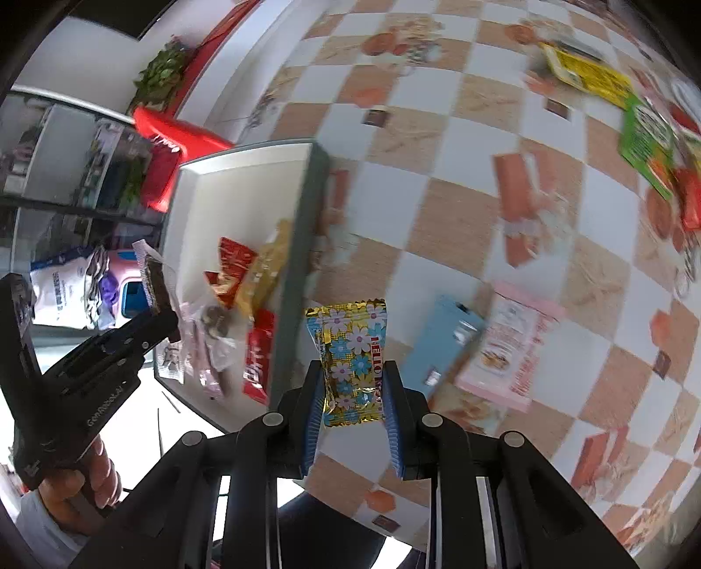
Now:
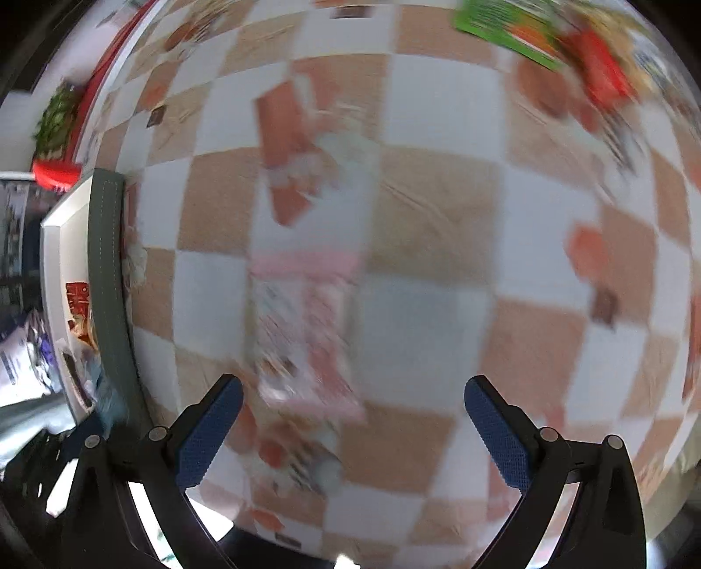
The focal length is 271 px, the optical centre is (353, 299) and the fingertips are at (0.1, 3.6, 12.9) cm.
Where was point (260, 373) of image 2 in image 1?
[473, 364]
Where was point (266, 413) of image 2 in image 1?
[447, 400]
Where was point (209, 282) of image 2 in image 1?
[434, 286]
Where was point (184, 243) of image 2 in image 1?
[415, 248]
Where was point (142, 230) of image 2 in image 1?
[353, 217]
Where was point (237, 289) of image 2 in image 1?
[462, 299]
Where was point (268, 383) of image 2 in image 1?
[475, 373]
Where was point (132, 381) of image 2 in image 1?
[288, 353]
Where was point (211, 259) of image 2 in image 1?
[445, 270]
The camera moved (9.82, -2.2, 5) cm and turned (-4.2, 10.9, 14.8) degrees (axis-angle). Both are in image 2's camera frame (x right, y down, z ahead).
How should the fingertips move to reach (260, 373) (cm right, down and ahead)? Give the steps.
Match in image 1: (473, 364)
Lens distortion: too large to triangulate
Depth ≈ 13.8 cm
Right of the camera ≈ -5.1 cm
Down from the camera ≈ 4.1 cm
Offset = (right, down, depth) − fingertips = (-5.1, 4.1, 13.8) − (0.1, 3.6, 12.9) = (-5.2, 0.5, 0.9) cm
Between the fingers? no
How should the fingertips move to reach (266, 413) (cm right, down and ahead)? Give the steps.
Match in image 1: (447, 400)
Lens distortion: too large to triangulate
Depth ≈ 14.1 cm
Right of the camera ≈ -5.0 cm
Down from the camera ≈ 6.6 cm
Offset = (right, down, depth) − fingertips = (-5.0, 6.6, 14.1) − (0.1, 3.6, 12.9) = (-5.1, 3.0, 1.2) cm
Between the fingers? no
